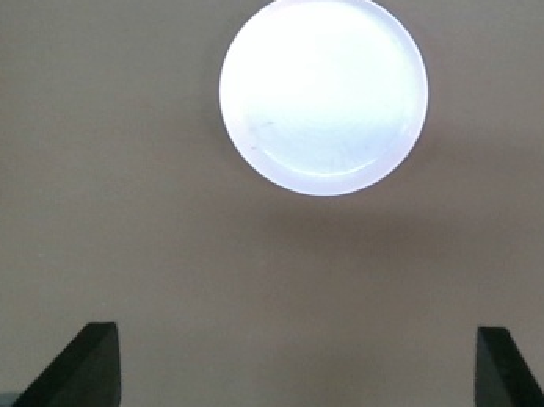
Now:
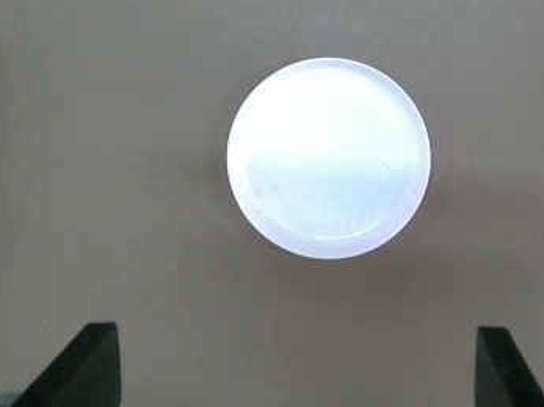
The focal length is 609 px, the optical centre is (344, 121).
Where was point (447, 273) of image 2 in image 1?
[443, 210]
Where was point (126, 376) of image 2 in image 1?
[122, 309]
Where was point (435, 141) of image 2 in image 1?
[432, 79]
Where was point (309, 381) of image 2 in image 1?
[304, 315]
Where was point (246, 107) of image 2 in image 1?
[239, 40]
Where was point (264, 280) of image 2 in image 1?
[258, 217]
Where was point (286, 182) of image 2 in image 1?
[280, 118]
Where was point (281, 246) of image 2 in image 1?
[275, 182]
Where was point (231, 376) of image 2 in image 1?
[226, 310]
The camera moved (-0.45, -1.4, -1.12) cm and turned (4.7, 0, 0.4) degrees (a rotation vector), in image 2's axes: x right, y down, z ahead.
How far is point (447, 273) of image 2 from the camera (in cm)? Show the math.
Match in image 1: (443, 210)
Lens distortion: small
With the camera's turn undone = (443, 210) rotated by (-4.7, 0, -0.4) degrees = (445, 261)
Disparity in y = 261 - 273 = -12 px
Pixels from centre = 261 - 121 = 140 px
Depth = (focal length * move down - pixels from centre * move ahead) / disparity = (609 * (-1.4) - 140 * (-1.12)) / (-12) = (-852.6 - (-156.8)) / (-12) = -695.8 / (-12) = 58.0 cm
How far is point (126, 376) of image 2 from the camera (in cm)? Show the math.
Match in image 1: (122, 309)
Lens distortion: small
With the camera's turn undone = (122, 309) rotated by (-4.7, 0, -0.4) degrees = (117, 367)
Disparity in x = 117 - 126 = -9 px, too small to triangulate
Depth by eye ~ 59.5 cm
